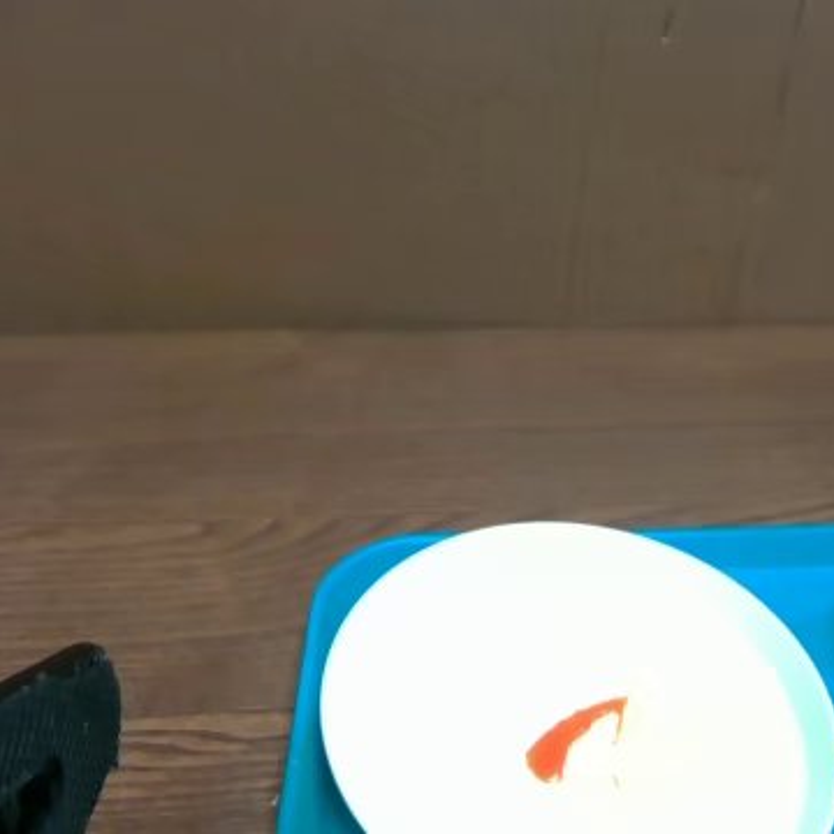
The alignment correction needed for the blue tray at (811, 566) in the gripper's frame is 16.3 cm to the right and 15.6 cm down.
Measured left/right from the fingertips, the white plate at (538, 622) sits 2.4 cm to the right.
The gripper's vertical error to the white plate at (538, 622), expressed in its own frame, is 15.0 cm down.
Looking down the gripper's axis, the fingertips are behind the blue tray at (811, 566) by 23.0 cm.
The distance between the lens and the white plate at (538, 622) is 32.6 cm.
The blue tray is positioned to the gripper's right.
